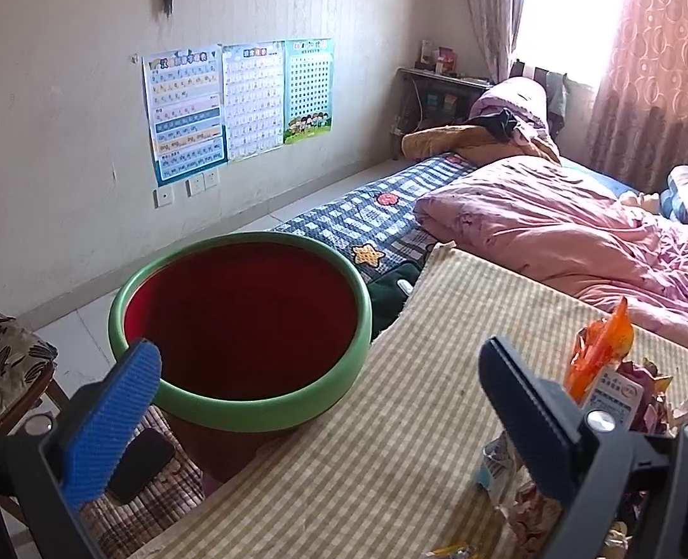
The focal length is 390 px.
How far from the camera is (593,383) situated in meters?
0.30

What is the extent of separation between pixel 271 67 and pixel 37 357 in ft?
5.46

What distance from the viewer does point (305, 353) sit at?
474mm

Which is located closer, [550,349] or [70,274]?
[550,349]

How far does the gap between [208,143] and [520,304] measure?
1621 mm

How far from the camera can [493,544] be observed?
23.3 cm

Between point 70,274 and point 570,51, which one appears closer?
point 70,274

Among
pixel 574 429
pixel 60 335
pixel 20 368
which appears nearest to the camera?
pixel 574 429

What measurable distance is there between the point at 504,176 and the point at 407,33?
1928 mm

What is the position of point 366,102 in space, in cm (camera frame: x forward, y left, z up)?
(247.1, -16.7, 119.6)

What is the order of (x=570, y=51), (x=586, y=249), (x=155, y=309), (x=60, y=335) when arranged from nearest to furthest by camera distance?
(x=155, y=309)
(x=586, y=249)
(x=60, y=335)
(x=570, y=51)

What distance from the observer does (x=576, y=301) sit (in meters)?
0.46

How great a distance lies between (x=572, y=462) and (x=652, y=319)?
0.95m

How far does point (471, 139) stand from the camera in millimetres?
1733

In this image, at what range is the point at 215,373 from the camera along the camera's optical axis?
50.4cm

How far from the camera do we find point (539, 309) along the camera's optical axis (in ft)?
1.47

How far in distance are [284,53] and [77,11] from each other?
110.0cm

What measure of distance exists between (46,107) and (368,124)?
208.9cm

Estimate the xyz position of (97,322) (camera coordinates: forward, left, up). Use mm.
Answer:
(1425, 1038, -213)

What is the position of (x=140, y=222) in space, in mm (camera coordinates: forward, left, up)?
(1563, 903, 238)

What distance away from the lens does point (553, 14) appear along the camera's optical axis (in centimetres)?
199.9

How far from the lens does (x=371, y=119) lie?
2.60 m

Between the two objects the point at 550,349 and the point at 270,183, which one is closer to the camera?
the point at 550,349
